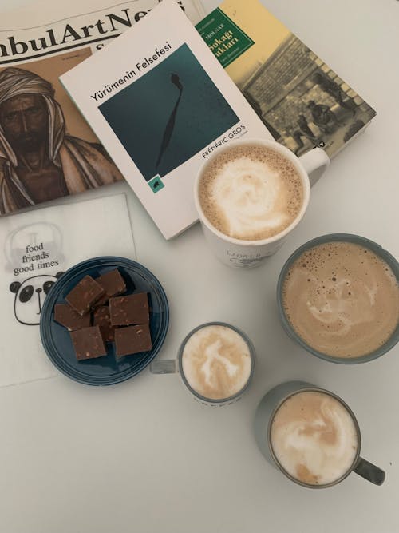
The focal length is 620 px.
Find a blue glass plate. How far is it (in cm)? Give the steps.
Location: (108, 361)
Opposite edges: (64, 372), (147, 270)
Apparent size = sqrt((147 - 64)^2 + (372 - 270)^2) = 132 px
True size ≈ 12.4 cm
Distance from the camera = focal length * true size / apparent size = 620 * 12.4 / 132 = 58.2 cm
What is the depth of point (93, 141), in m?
0.635
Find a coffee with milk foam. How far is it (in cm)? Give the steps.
Location: (250, 192)
Opposite edges: (199, 190), (303, 194)
Apparent size = sqrt((303 - 199)^2 + (194 - 190)^2) = 104 px
True size ≈ 9.2 cm
Distance from the camera = focal length * true size / apparent size = 620 * 9.2 / 104 = 54.8 cm
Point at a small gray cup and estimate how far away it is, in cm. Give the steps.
Location: (179, 367)
Opposite edges: (150, 367), (254, 367)
Apparent size = 254 - 150 = 104 px
True size ≈ 9.4 cm
Distance from the camera = focal length * true size / apparent size = 620 * 9.4 / 104 = 56.0 cm
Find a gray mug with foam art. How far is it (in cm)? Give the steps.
Location: (310, 435)
Opposite edges: (262, 399), (381, 483)
Apparent size = sqrt((381 - 262)^2 + (483 - 399)^2) = 146 px
True size ≈ 12.4 cm
Distance from the camera = focal length * true size / apparent size = 620 * 12.4 / 146 = 52.7 cm
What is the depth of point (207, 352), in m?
0.562
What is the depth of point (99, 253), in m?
0.623
